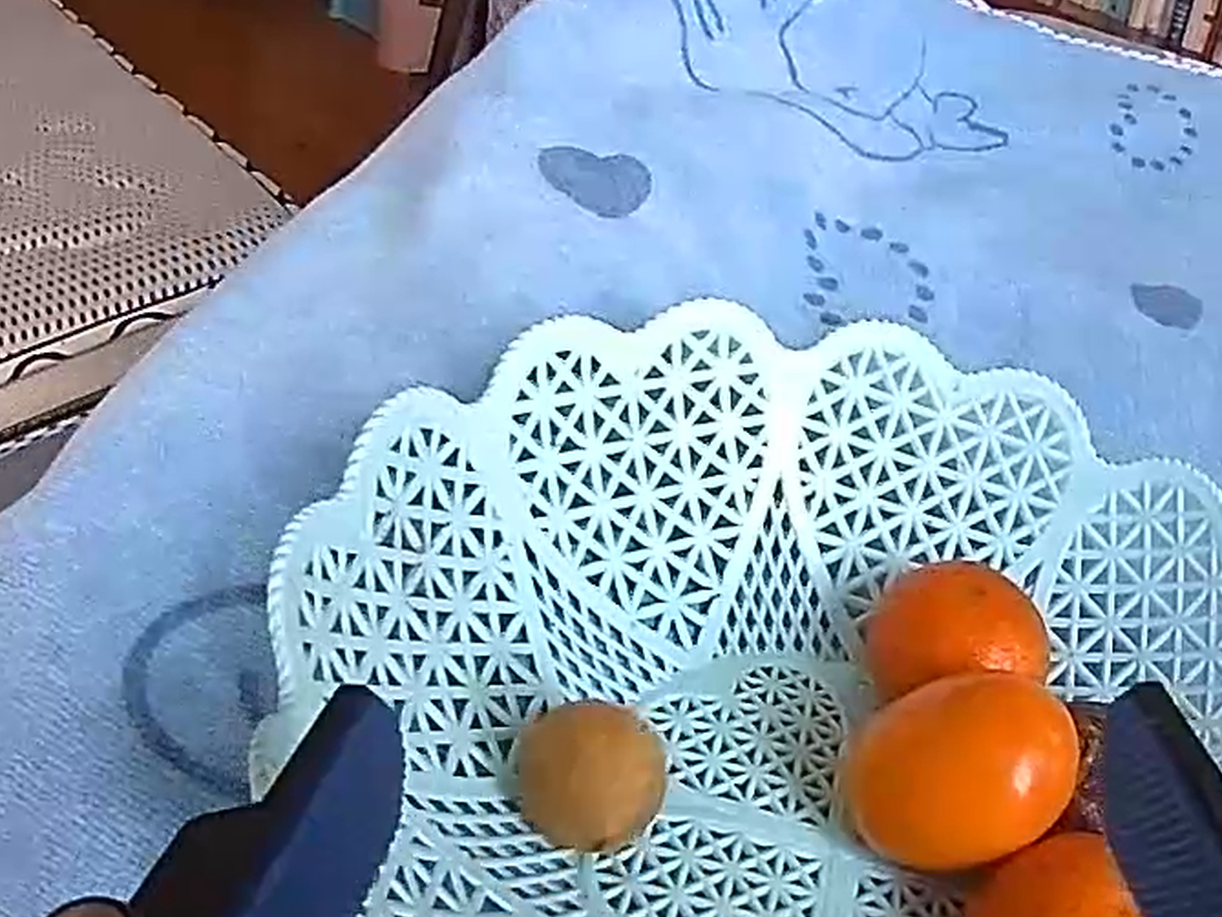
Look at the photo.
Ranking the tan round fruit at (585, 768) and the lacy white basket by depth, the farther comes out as the lacy white basket.
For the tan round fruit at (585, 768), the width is 2.7 cm.
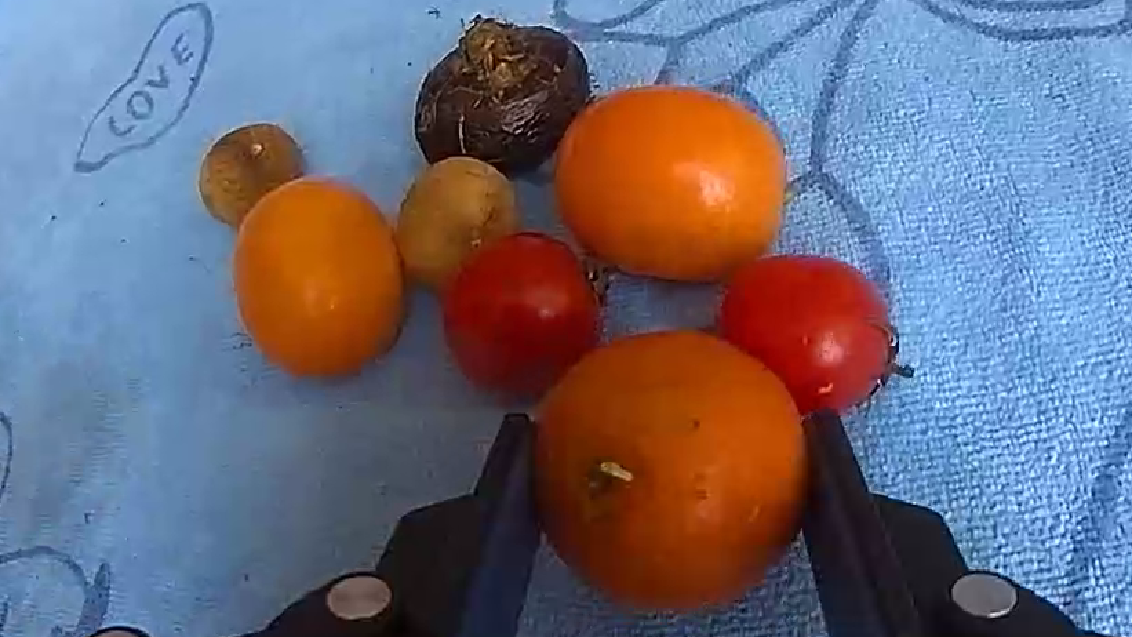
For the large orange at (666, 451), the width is 3.4 cm.
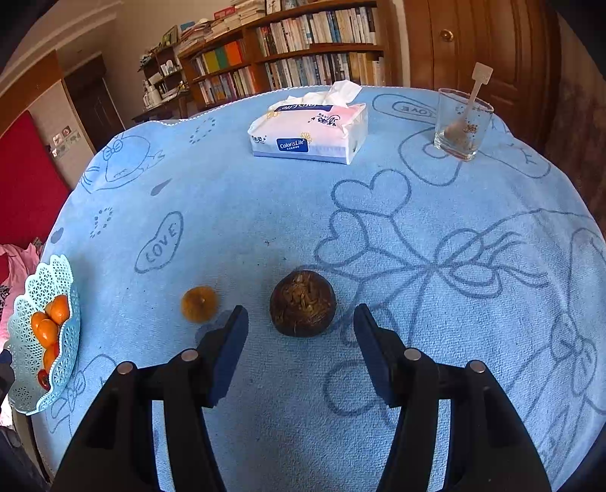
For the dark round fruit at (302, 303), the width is 3.9 cm.
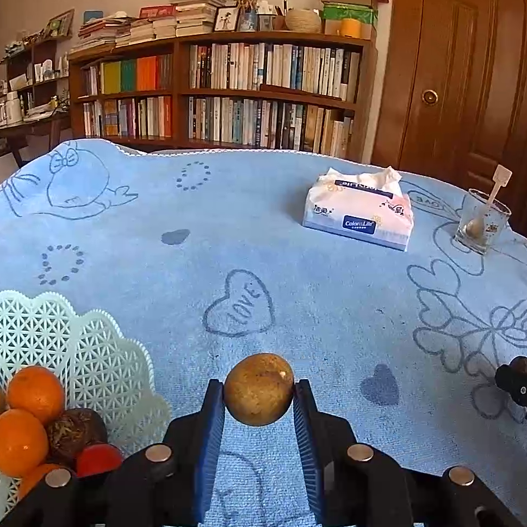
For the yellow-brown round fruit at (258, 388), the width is 2.4 cm.
